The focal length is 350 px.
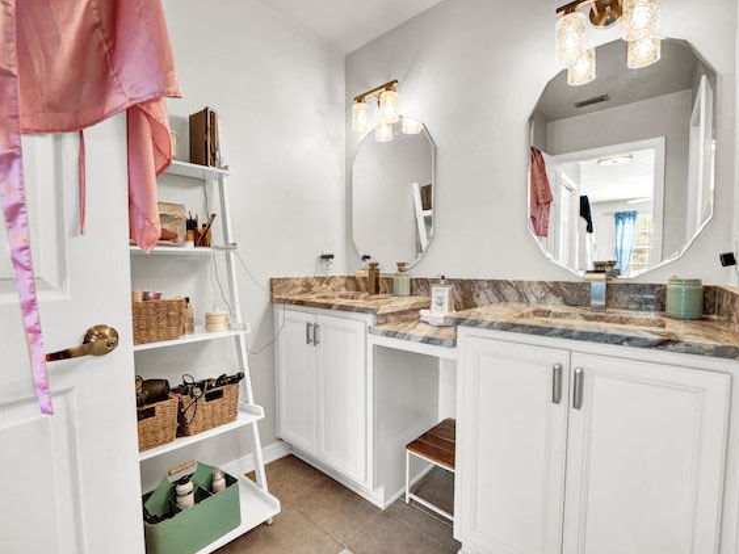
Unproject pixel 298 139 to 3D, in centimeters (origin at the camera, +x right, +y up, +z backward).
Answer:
(-48, 93, -237)

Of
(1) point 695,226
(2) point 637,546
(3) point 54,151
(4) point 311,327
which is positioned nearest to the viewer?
(3) point 54,151

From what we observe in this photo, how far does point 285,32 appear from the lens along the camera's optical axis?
7.46 feet

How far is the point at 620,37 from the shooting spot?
5.00ft

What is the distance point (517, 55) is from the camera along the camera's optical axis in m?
1.80

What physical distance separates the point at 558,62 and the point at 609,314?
124cm

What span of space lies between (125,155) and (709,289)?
6.67 feet

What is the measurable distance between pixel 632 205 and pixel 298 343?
1.84 metres

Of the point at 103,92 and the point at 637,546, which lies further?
the point at 637,546

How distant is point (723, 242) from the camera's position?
1339 mm

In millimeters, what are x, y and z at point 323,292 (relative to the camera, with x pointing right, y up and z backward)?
(-331, -111, -2524)

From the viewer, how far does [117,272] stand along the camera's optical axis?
2.73ft

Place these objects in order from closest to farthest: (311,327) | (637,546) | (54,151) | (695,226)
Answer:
(54,151), (637,546), (695,226), (311,327)

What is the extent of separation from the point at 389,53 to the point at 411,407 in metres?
2.31

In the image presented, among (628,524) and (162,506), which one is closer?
(628,524)

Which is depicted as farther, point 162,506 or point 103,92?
point 162,506

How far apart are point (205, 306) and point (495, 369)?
1.55m

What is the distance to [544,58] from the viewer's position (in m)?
1.72

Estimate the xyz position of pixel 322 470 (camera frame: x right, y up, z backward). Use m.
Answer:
(-0.28, -1.16, -2.08)

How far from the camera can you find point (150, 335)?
1436mm

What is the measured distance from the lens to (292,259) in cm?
236

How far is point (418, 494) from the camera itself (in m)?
1.87

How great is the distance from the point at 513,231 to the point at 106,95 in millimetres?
1743
